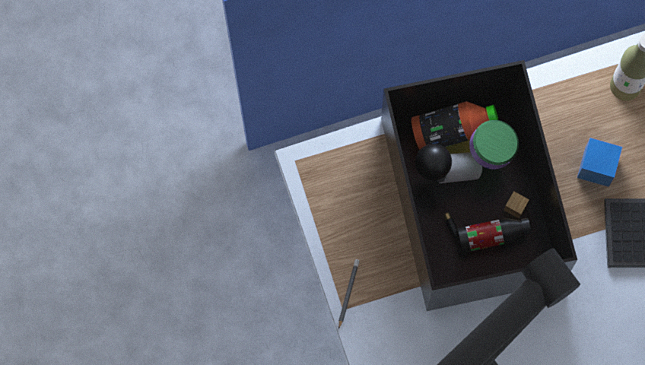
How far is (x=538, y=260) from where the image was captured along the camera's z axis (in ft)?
7.913

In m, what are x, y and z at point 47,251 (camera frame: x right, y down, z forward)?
(-0.635, 0.159, 3.721)

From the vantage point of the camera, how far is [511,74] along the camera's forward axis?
2.951 metres

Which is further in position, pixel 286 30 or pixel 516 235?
pixel 286 30

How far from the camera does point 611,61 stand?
10.135 ft

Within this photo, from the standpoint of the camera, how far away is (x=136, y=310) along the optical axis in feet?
12.071

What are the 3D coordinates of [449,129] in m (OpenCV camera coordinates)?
(0.231, -0.096, 2.939)

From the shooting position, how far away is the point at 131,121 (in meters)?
3.811

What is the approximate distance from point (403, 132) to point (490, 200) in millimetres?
208

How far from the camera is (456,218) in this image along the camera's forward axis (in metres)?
2.999

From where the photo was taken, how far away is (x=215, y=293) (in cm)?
368.9

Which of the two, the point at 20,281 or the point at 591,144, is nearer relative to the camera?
the point at 591,144

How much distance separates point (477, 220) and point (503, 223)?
7.5 cm

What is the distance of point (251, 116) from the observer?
356.9 cm

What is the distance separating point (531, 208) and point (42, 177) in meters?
1.297

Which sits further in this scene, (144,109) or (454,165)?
(144,109)

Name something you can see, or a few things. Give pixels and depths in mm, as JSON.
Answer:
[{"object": "block", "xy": [599, 162], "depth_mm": 2966}]

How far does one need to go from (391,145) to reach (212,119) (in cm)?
93.0
